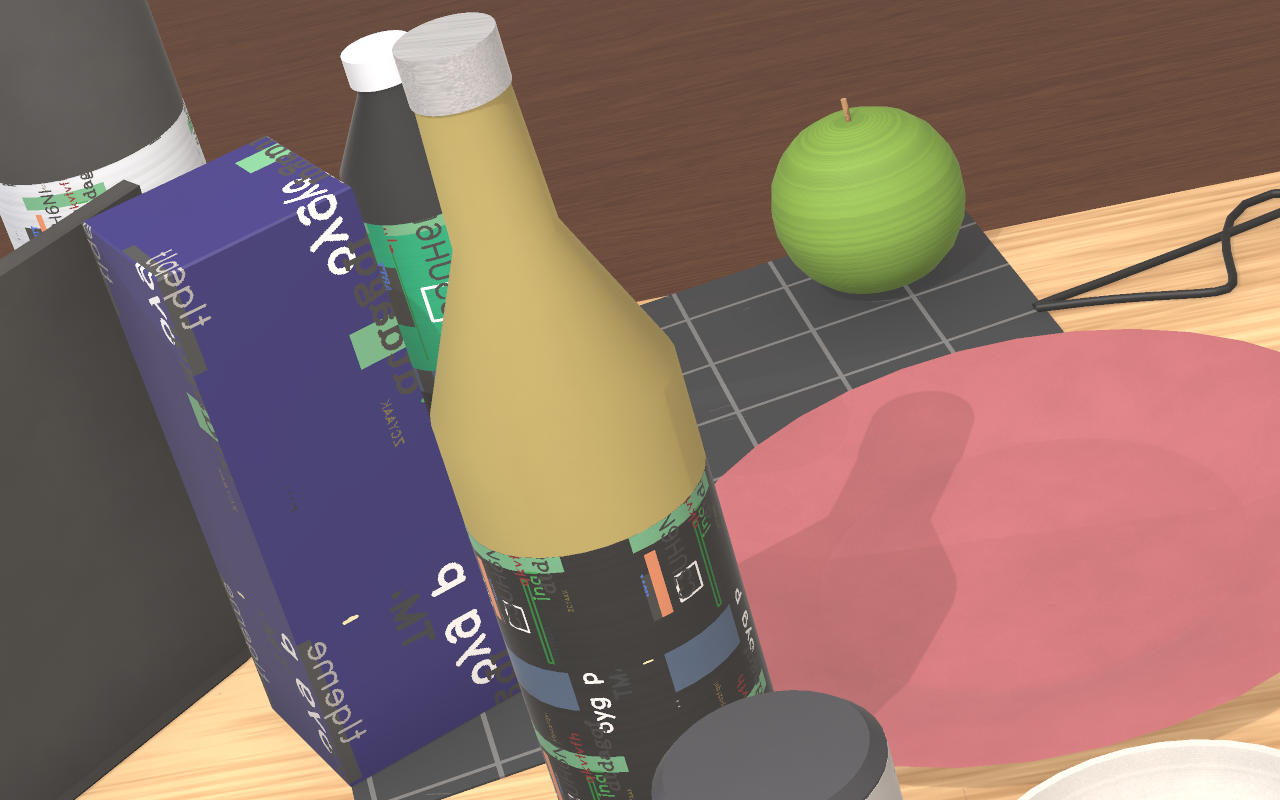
the bottle at pixel x=570, y=449 camera distance:
84 centimeters
straight-line distance the bottle at pixel x=570, y=449 to the box at pixel x=306, y=452:
18 centimeters
estimated depth of the box at pixel x=306, y=452:
99 centimeters
d(the plate at pixel x=1024, y=543, the spot at x=700, y=126):
239 centimeters
the spot at x=1117, y=374 depth from viewpoint:
113 centimeters
